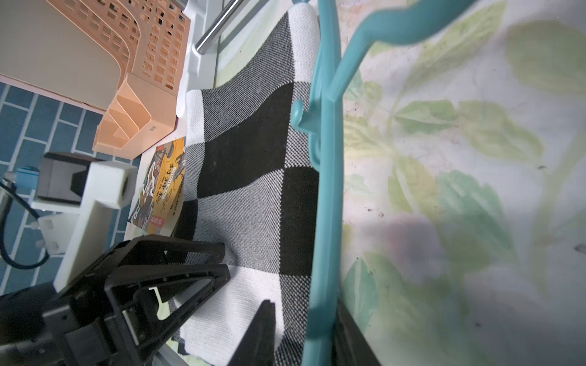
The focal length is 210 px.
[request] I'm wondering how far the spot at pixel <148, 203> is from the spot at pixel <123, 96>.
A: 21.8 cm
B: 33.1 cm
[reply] A: 21.8 cm
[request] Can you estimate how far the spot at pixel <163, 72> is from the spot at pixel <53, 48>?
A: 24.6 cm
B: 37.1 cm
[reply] A: 24.6 cm
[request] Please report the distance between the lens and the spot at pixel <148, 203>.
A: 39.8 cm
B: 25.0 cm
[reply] A: 39.8 cm
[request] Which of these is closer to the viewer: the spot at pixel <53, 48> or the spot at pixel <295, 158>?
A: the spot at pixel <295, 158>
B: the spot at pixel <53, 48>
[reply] A: the spot at pixel <295, 158>
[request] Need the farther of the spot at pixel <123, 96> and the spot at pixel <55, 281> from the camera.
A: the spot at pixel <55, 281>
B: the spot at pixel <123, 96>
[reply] B: the spot at pixel <123, 96>
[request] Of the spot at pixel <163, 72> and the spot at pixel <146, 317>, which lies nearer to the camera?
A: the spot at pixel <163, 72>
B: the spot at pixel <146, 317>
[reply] B: the spot at pixel <146, 317>
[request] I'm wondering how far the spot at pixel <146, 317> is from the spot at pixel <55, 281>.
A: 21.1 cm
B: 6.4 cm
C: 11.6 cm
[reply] B: 6.4 cm
